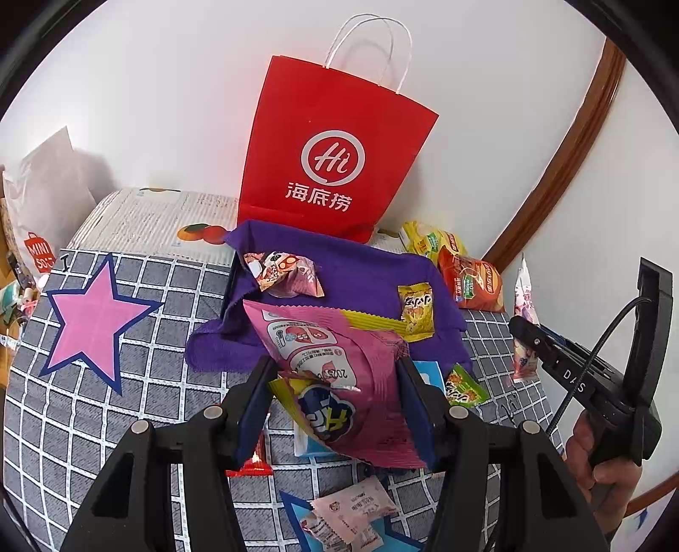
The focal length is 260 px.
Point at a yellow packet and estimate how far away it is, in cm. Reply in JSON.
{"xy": [417, 312], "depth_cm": 34.1}
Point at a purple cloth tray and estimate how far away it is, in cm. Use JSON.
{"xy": [365, 272], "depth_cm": 41.3}
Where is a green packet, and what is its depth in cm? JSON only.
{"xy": [465, 387], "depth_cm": 27.5}
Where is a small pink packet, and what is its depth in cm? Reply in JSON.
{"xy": [289, 272], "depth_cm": 29.4}
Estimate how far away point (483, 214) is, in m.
0.571
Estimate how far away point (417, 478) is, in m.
0.230
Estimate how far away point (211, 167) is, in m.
0.385
